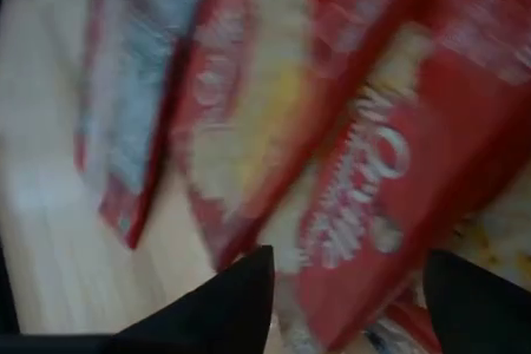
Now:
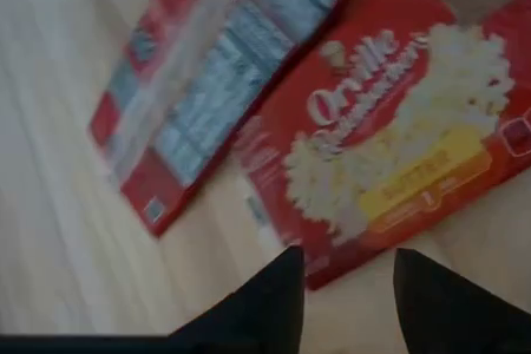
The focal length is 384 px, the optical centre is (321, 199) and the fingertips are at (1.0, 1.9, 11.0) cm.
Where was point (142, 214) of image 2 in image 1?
[117, 228]
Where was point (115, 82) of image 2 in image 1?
[80, 120]
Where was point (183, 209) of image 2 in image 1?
[145, 219]
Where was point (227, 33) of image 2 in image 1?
[126, 48]
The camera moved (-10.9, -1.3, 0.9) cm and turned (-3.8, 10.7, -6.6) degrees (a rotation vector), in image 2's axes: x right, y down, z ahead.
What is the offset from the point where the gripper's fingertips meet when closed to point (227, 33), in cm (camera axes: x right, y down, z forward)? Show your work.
Match in image 1: (126, 48)
Lens distortion: small
With the camera's turn undone = (126, 48) rotated by (3.8, -10.7, 6.6) degrees = (41, -33)
Parallax in x = 41 − 227 = -186 px
Pixels from centre = 41 − 321 = -280 px
Depth = (focal length × move right − pixels from centre × move ahead) / parallax = (384 × (-10.9) − (-280) × 0.9) / (-186) = (-4185.6 − (-252)) / (-186) = -3933.6 / (-186) = 21.1 cm
Right of the camera = (x − centre x) × depth / focal length = (227 − 321) × 21.1 / 384 = -5.2 cm
Down from the camera = (y − centre y) × depth / focal length = (33 − 199) × 21.1 / 384 = -9.1 cm
Offset = (right, down, depth) − fingertips = (-5.2, -9.1, 21.1) − (1.0, 1.9, 11.0) = (-6.2, -11.0, 10.1) cm
Would the fingertips close on that exact spot? no
